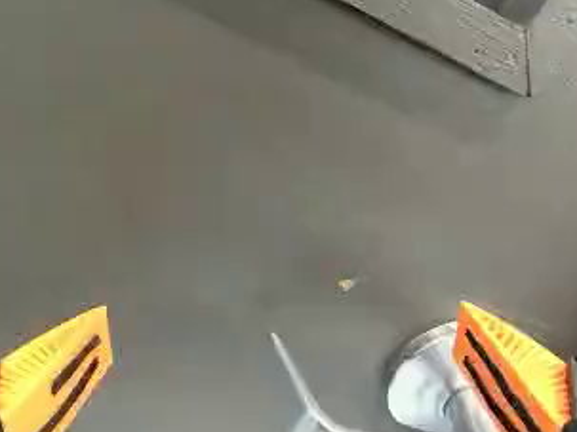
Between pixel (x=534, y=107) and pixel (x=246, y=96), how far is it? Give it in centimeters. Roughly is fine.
12 centimetres.
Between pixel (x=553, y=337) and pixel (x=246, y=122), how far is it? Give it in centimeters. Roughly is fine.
20 centimetres.
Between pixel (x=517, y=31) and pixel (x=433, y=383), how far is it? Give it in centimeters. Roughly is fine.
18 centimetres.
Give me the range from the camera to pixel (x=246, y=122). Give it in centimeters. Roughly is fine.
19 centimetres.
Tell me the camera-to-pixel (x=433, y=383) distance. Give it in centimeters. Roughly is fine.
25 centimetres.
